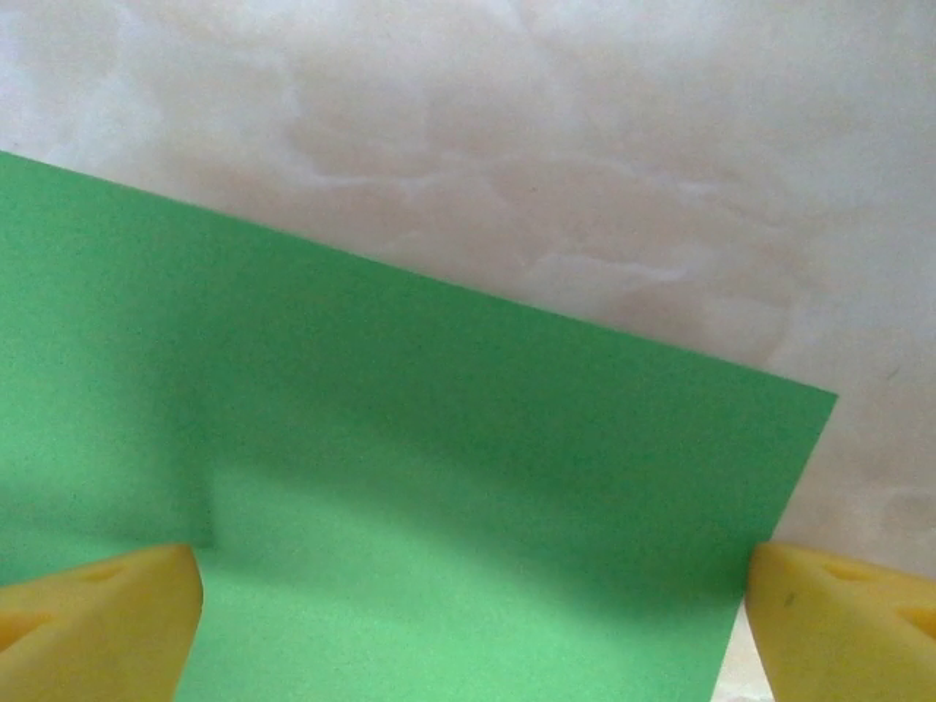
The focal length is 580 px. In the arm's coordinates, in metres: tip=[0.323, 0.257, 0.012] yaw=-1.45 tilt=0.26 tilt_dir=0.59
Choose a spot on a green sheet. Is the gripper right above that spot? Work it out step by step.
Green sheet: at (443, 493)
Where the gripper would land: (474, 561)
Error right in the image ≈ -0.005 m
Error up in the image ≈ 0.013 m
Image right, in the arm's axes = (cos(yaw), sin(yaw)) = (cos(-1.45), sin(-1.45)) = (0.121, -0.993)
Image up, in the arm's axes = (-sin(yaw), cos(yaw)) = (0.993, 0.121)
Move = error right × image right + error up × image up = -0.005 × (0.121, -0.993) + 0.013 × (0.993, 0.121) = (0.012, 0.007) m
New position = tip + move = (0.323, 0.257) + (0.012, 0.007) = (0.335, 0.264) m
Length of the move = √(0.012² + 0.007²) = 0.014 m
Lined up (within 0.02 m)? 0.014 < 0.02, so yes
